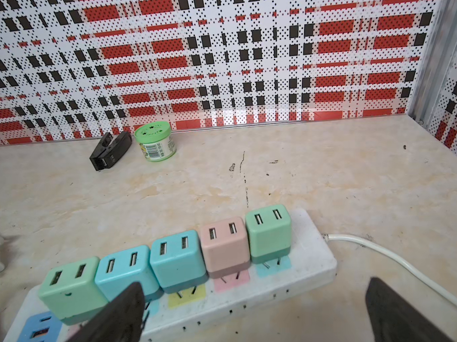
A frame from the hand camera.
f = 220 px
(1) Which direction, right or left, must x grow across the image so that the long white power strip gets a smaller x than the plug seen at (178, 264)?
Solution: Left.
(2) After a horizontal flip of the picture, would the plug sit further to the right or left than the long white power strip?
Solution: Right.
